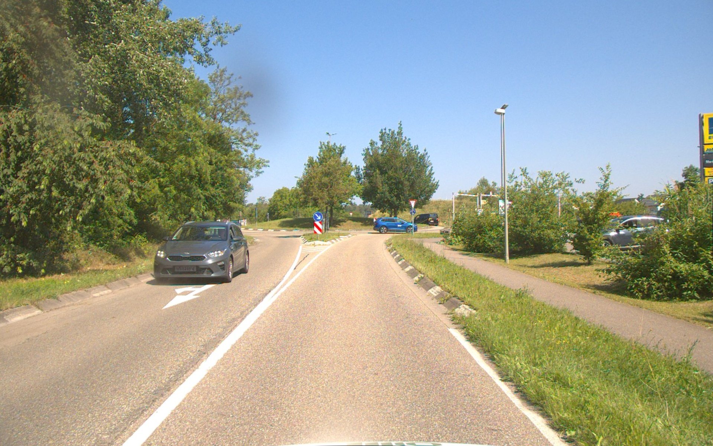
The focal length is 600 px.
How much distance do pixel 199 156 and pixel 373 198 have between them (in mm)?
41788

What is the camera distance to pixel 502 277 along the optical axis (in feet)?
58.6

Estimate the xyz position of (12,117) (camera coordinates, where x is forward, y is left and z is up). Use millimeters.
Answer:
(14551, 8490, 2354)

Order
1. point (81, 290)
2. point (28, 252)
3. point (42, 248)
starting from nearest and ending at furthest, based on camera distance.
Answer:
1. point (81, 290)
2. point (28, 252)
3. point (42, 248)

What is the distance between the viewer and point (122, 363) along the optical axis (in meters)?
6.36

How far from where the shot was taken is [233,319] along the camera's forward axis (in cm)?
918

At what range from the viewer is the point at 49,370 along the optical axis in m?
6.00

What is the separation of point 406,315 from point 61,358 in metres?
4.99

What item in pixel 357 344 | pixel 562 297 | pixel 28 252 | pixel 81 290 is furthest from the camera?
pixel 28 252

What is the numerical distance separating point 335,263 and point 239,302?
33.7 ft

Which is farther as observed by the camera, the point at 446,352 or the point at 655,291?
the point at 655,291

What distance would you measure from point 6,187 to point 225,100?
2911cm

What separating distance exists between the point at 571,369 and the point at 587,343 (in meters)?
1.73

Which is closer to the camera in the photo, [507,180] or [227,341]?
[227,341]

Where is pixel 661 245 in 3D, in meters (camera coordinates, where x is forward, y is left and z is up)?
(13.41, -6.69, -0.56)

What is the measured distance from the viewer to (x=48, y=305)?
10.1 metres

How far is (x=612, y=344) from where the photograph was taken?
7466 mm

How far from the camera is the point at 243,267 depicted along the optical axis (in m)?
16.7

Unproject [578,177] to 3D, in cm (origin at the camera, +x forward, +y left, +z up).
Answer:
(2915, -1049, 193)

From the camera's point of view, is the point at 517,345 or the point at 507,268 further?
the point at 507,268

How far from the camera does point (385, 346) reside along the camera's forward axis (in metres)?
7.27

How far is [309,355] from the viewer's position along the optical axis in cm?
676

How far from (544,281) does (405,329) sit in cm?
925
